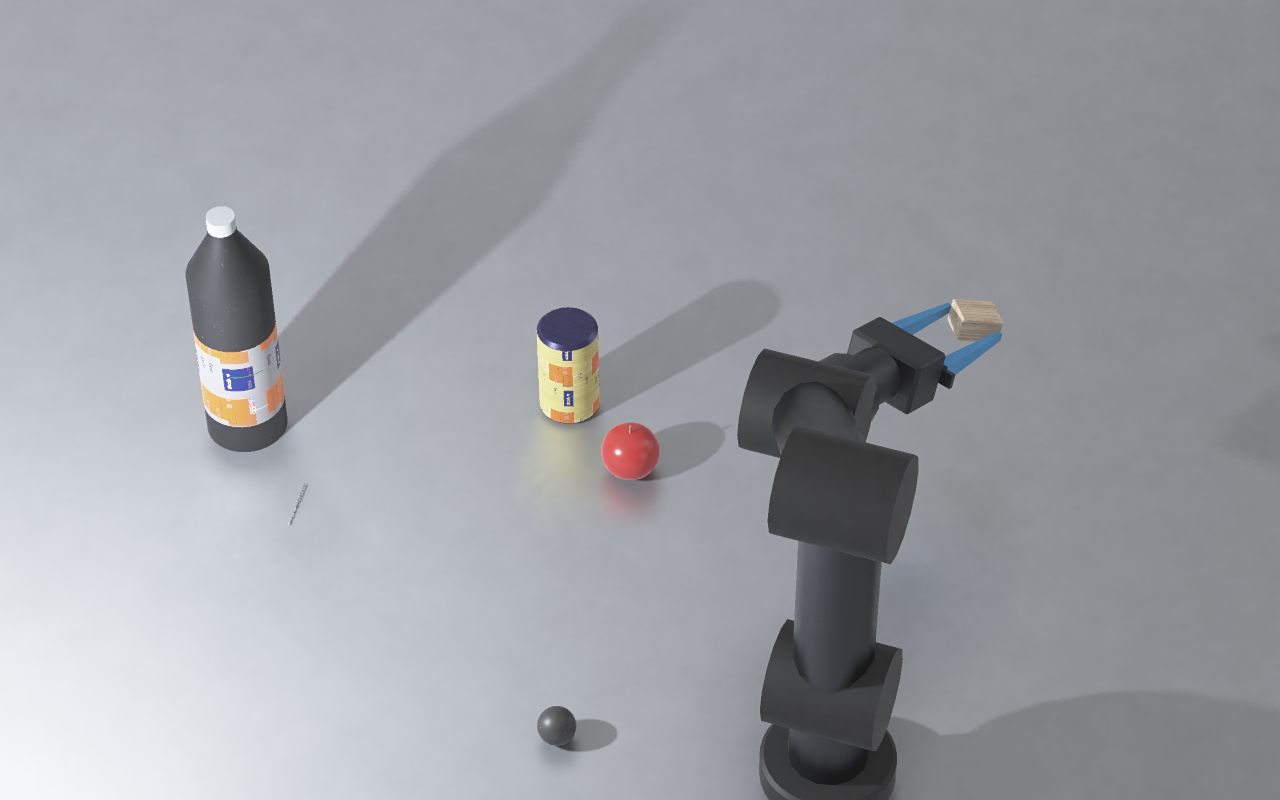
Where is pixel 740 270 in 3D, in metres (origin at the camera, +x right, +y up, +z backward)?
(0.115, 0.148, -3.984)

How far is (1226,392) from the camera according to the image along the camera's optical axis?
12.614ft

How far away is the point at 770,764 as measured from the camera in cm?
345.1

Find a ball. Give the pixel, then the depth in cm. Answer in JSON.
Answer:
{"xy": [556, 725], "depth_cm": 348.6}

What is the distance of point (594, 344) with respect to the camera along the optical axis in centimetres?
375.1

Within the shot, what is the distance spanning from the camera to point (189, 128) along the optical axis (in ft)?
13.649

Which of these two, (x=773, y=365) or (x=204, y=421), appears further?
(x=204, y=421)

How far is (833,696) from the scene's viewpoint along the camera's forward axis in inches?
131.12

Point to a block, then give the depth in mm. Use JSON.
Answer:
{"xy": [973, 319], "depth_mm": 3678}

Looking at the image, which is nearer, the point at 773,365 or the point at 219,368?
the point at 773,365

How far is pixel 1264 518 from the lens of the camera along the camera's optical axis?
3.716 meters

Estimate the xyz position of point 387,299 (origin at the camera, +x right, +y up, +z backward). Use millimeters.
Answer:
(-286, 114, -3957)

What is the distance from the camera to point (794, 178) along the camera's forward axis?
409.0 cm

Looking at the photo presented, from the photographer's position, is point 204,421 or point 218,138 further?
point 218,138

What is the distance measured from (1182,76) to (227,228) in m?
1.259

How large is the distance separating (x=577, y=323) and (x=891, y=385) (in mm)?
392

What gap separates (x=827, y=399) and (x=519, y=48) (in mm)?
1031

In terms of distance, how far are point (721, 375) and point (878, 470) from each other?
29.04 inches

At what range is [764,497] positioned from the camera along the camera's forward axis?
374.3 centimetres
